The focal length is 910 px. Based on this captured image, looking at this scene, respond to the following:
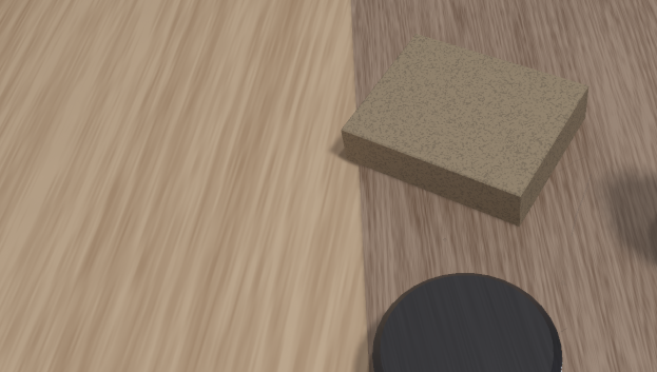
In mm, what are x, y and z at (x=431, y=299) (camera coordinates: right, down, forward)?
(49, 54, 433)

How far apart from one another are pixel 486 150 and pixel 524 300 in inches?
3.95

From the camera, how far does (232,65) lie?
0.610 metres

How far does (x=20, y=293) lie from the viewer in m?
0.516

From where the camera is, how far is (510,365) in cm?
40.7

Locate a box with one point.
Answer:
(466, 126)

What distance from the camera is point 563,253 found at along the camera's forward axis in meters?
0.481

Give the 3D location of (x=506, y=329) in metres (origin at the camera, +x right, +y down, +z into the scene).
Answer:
(0.081, 0.065, 0.418)

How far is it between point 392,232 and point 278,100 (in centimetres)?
13.1

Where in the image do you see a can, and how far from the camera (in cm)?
(467, 359), 41.1 cm

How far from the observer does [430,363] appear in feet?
1.355

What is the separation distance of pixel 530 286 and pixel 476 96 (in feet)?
0.378

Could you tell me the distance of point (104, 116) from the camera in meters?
0.598

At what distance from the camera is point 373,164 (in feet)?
1.735

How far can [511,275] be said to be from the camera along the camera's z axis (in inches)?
18.76
